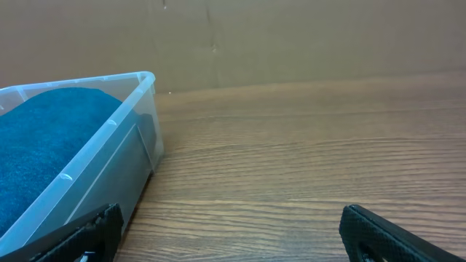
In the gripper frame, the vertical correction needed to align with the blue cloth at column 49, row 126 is 0.036 m down.
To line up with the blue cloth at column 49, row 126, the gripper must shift left.
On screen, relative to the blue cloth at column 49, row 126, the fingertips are lower.
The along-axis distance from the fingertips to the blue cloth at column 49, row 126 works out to 0.169 m.
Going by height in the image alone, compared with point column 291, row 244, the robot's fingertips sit higher.
